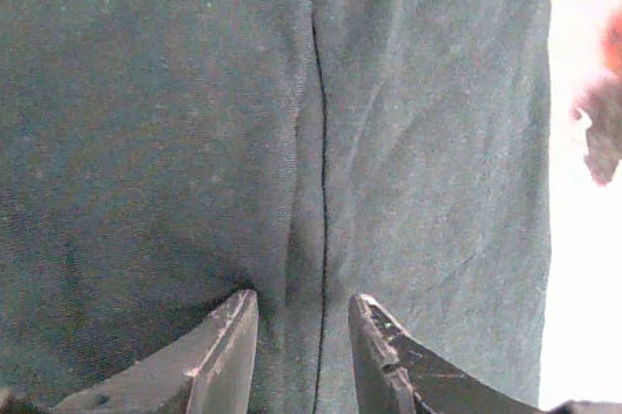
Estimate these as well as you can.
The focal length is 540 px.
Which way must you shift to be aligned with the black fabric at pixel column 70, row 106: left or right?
left

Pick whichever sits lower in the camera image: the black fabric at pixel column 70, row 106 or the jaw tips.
the jaw tips

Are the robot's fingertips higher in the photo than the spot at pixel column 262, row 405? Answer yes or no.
yes

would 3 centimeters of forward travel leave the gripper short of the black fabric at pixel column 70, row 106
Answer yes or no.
no

